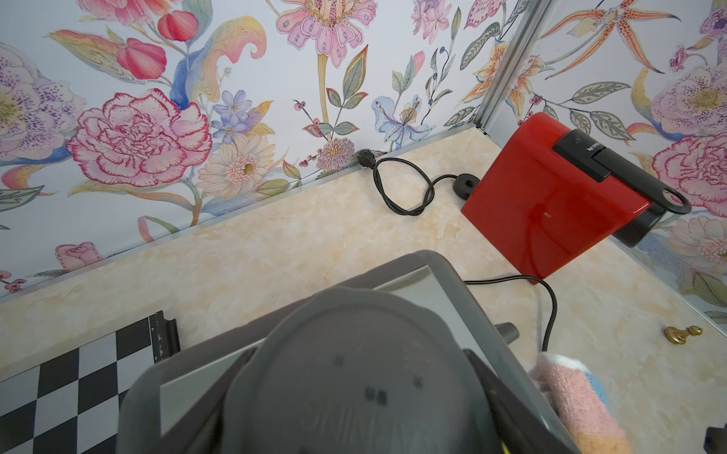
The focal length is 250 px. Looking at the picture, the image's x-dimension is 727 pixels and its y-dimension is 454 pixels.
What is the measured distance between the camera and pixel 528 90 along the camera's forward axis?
62.9 centimetres

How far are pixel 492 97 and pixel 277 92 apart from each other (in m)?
0.58

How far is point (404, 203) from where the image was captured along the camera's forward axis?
0.52m

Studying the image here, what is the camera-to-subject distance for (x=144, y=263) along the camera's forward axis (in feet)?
1.32

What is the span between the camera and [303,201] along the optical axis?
50.3cm

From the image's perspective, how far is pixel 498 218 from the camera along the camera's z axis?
0.46 meters

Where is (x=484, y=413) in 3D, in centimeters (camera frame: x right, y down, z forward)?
(3.4, 5.0, 7.0)

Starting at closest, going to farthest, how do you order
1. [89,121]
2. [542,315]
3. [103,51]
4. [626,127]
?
1. [103,51]
2. [89,121]
3. [542,315]
4. [626,127]

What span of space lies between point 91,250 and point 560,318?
762 mm

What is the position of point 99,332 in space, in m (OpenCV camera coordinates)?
(-0.354, 0.142, 0.345)

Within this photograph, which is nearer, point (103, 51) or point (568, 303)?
point (103, 51)

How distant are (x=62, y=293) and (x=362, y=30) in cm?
57.2

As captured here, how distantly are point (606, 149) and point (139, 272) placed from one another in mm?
694

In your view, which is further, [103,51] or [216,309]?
[216,309]

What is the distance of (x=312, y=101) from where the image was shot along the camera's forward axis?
1.406ft

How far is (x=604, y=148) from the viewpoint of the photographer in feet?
1.12

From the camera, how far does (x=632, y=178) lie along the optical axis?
0.32 metres

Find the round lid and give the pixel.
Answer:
(353, 394)
